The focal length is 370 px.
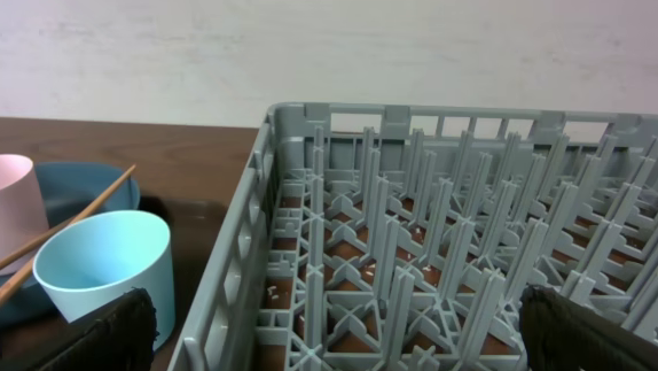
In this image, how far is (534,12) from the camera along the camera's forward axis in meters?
0.50

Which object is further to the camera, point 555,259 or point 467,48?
point 467,48

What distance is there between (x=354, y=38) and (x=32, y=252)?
1.472ft

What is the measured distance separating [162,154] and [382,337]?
408mm

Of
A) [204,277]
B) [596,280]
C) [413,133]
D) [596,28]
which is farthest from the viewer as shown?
[596,28]

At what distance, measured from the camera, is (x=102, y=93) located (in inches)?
23.34

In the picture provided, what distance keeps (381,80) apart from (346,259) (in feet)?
1.03

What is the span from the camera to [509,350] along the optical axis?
0.27 meters

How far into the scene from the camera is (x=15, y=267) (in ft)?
1.00

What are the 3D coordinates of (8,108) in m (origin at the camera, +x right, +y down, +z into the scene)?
(-0.535, -0.128, 0.615)

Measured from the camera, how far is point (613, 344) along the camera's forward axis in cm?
6.5

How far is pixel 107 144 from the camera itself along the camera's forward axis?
1.789 ft

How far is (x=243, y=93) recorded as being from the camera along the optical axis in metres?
0.58

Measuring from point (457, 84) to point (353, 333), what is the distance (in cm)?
42.1

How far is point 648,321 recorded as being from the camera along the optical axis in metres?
0.27

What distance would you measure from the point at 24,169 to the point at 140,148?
239 mm

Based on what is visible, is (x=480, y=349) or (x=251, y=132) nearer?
(x=480, y=349)

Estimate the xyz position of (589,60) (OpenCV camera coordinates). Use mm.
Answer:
(374, -179, 526)

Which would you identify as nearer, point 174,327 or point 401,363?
point 401,363

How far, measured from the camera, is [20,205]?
0.947 feet

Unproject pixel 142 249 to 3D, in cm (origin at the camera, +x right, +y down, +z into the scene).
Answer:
(-13.3, 4.6, 26.5)

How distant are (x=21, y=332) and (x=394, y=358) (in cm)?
27.1

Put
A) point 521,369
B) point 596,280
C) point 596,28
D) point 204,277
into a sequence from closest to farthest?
1. point 204,277
2. point 521,369
3. point 596,280
4. point 596,28
